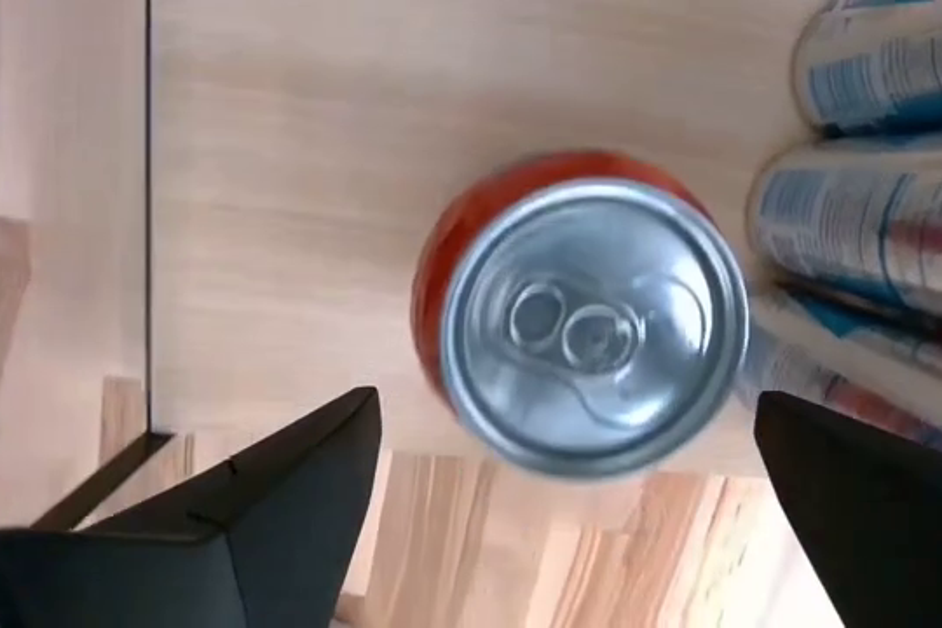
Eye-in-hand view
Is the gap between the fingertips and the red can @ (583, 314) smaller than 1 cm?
Nope

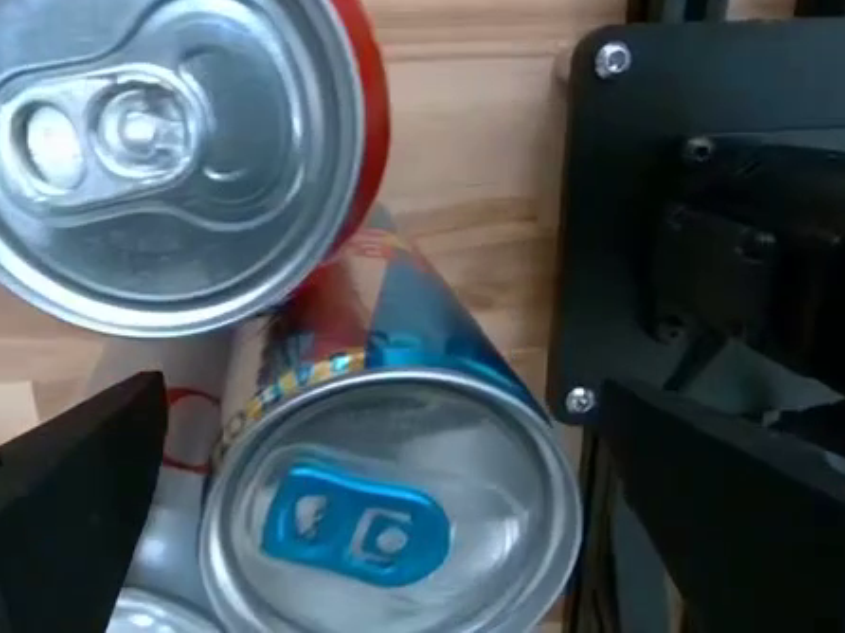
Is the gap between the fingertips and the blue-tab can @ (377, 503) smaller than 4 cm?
Yep

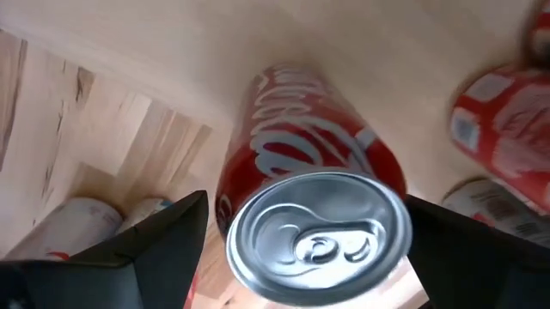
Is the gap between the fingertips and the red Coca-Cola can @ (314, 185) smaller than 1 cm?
Nope

